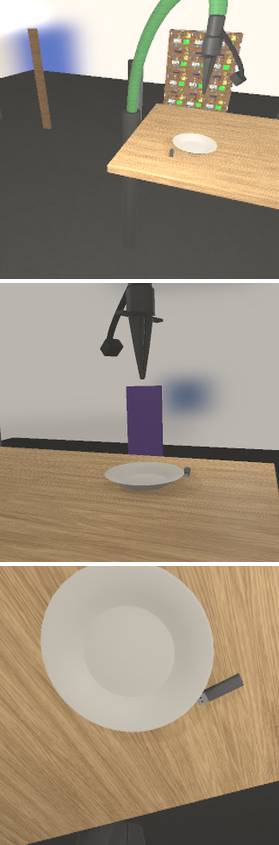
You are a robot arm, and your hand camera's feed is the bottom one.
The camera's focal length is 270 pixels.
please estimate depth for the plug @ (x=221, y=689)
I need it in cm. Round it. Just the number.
29
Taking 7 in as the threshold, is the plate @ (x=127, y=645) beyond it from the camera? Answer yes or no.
yes
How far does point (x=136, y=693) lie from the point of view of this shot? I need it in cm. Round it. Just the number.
31
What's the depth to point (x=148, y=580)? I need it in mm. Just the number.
241
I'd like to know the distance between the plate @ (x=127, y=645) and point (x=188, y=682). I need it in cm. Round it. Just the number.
7
